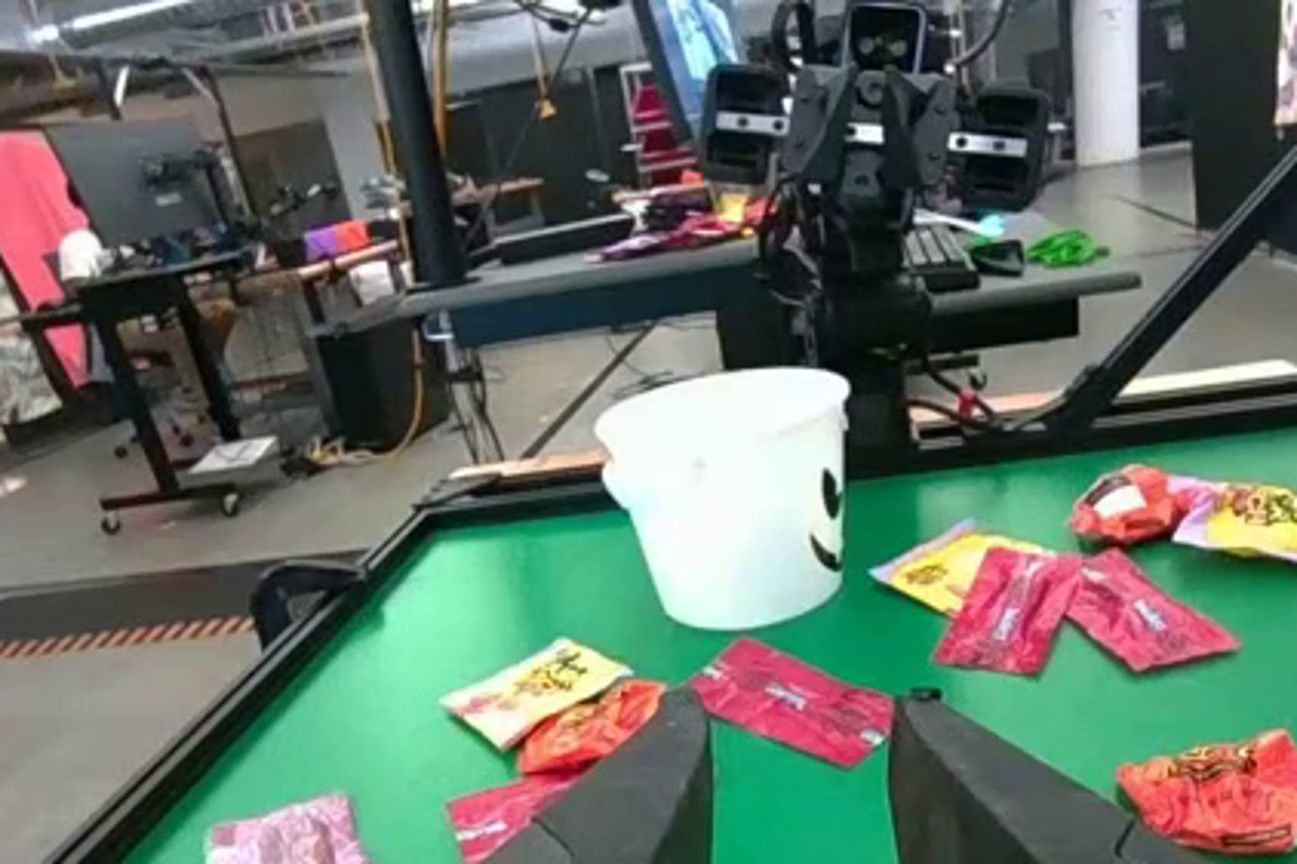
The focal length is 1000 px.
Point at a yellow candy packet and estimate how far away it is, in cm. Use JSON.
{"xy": [932, 573], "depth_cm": 57.4}
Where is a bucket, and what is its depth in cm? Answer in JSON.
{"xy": [720, 475], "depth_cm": 50.8}
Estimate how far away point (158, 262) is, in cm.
370.9
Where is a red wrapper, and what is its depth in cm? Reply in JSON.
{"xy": [1227, 797], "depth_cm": 34.6}
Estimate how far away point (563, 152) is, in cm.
509.3
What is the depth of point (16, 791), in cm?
229.2
